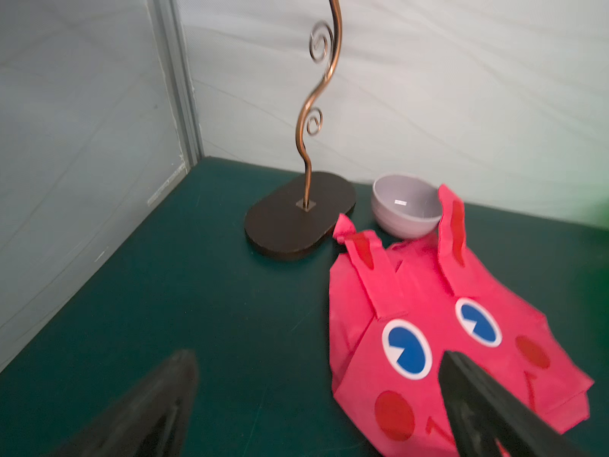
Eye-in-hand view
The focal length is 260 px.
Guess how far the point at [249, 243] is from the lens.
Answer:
Close to 37.0 cm.
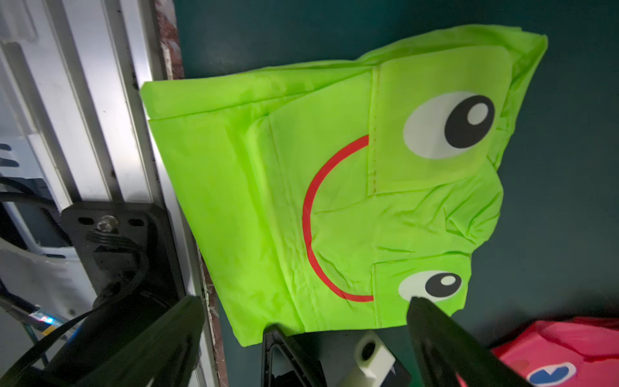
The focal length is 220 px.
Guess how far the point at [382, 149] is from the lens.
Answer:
Close to 13.7 cm.
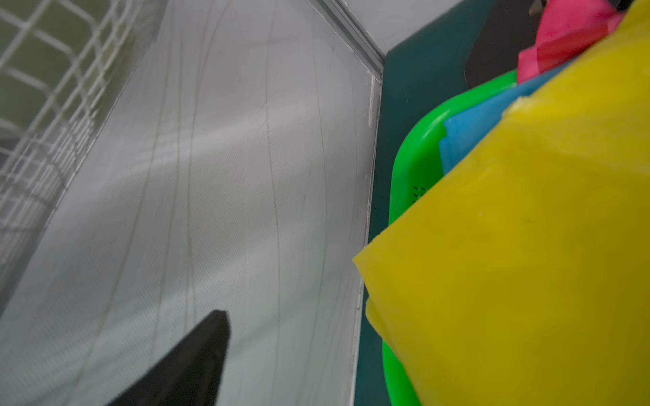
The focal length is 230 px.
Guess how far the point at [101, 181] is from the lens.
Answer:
Close to 19.9 cm.
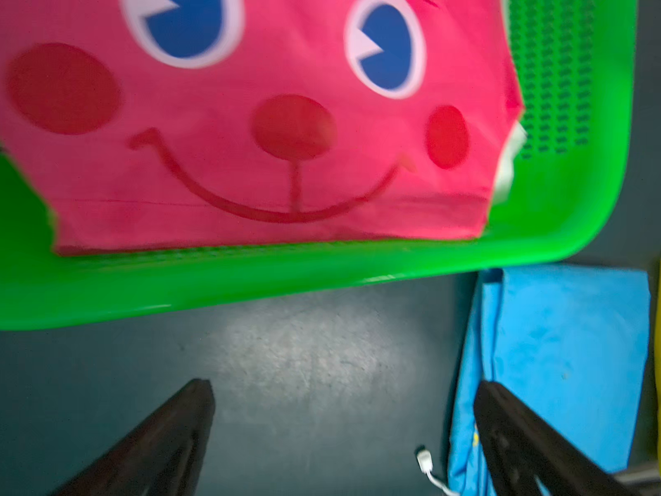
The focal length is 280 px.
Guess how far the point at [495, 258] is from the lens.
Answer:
Close to 15.2 cm.
